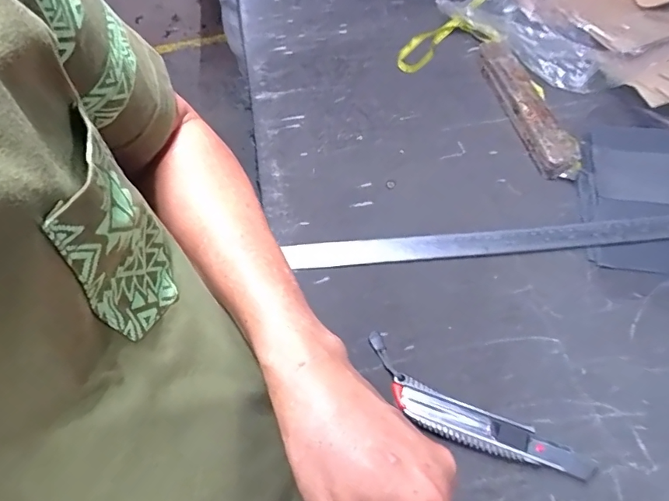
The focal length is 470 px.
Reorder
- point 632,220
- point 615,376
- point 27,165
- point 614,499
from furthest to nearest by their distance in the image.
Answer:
1. point 632,220
2. point 615,376
3. point 614,499
4. point 27,165

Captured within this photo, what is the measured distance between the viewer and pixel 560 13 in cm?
73.2

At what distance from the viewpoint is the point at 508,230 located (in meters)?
0.516

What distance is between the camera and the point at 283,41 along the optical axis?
2.660 ft

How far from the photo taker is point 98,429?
0.199 m

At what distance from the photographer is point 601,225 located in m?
0.516

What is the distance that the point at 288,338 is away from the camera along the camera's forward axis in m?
0.259

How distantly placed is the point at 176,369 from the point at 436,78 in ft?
2.052

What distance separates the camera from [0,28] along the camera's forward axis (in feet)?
0.541

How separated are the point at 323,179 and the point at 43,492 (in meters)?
0.467

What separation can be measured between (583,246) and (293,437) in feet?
1.336

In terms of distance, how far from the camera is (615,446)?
0.390 m

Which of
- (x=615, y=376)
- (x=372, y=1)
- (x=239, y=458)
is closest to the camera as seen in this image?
(x=239, y=458)

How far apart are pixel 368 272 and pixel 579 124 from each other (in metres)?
0.368

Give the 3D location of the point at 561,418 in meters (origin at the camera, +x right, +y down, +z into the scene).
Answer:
(0.197, 0.146, 0.405)

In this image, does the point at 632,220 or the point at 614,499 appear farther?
the point at 632,220

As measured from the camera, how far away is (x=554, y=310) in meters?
0.462

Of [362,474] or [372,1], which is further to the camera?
[372,1]

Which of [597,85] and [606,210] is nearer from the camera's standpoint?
[606,210]

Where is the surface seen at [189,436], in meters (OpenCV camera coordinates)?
(-0.070, 0.090, 0.225)

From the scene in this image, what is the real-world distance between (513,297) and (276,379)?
313 millimetres

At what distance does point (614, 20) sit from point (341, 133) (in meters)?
0.480

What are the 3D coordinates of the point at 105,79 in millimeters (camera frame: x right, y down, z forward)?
(-131, -98, 267)
